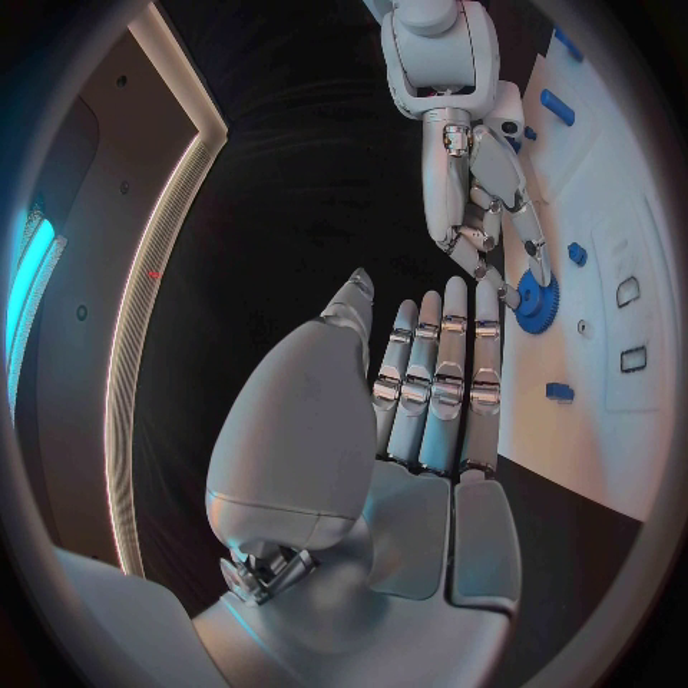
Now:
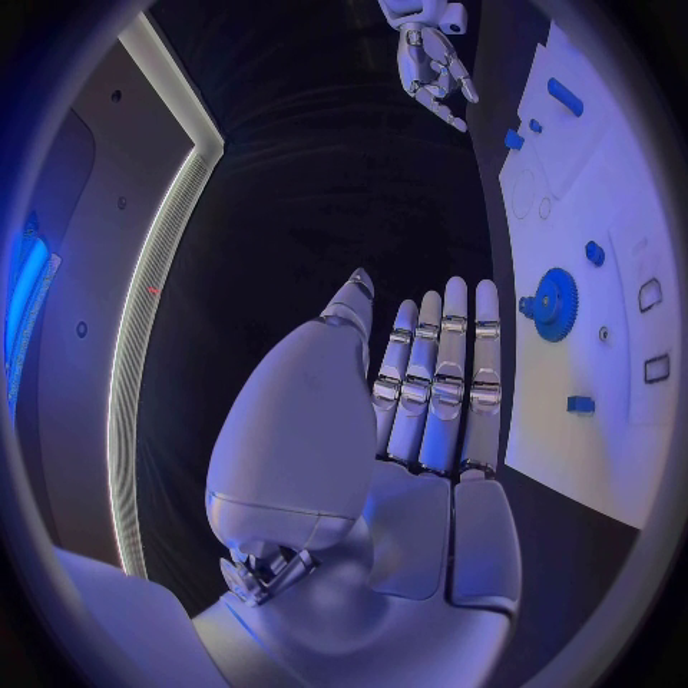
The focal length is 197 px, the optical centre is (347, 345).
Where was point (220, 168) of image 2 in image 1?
[222, 155]
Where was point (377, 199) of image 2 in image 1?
[379, 194]
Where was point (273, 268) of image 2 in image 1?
[274, 257]
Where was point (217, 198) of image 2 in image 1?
[219, 186]
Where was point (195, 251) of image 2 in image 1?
[197, 238]
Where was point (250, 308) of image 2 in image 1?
[250, 296]
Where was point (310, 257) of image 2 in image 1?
[311, 247]
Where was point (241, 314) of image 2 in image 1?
[242, 301]
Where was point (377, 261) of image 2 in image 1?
[377, 255]
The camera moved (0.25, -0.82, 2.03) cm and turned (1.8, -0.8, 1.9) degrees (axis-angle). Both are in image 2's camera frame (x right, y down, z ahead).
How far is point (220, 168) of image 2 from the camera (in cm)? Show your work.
In image 1: (222, 155)
Lens distortion: too large to triangulate
Depth by eye ≈ 109.7 cm
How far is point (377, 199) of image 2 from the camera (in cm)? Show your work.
In image 1: (379, 194)
Lens distortion: too large to triangulate
Depth by eye ≈ 73.1 cm
